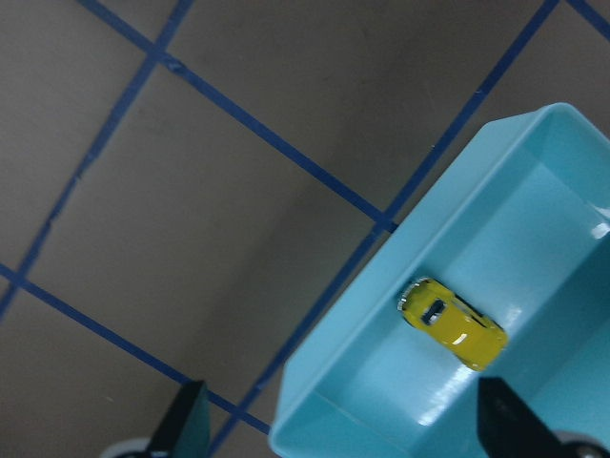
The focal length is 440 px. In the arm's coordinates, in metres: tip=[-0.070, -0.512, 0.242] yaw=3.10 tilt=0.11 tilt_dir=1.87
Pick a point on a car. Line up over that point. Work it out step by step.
Car: at (433, 309)
Going straight down, the gripper lands at: (311, 241)
Gap right in the image ≈ 0.102 m
Gap up in the image ≈ -0.055 m
Image right, in the arm's axes = (cos(yaw), sin(yaw)) = (cos(3.10), sin(3.10)) = (-0.999, 0.042)
Image up, in the arm's axes = (-sin(yaw), cos(yaw)) = (-0.042, -0.999)
Move = gap right × image right + gap up × image up = 0.102 × (-0.999, 0.042) + (-0.055) × (-0.042, -0.999) = (-0.100, 0.059) m
New position = tip + move = (-0.070, -0.512) + (-0.100, 0.059) = (-0.170, -0.453) m
Length of the move = √((-0.100)² + 0.059²) = 0.116 m
Lined up before the move (within 0.02 m)? 0.116 ≥ 0.02, so no
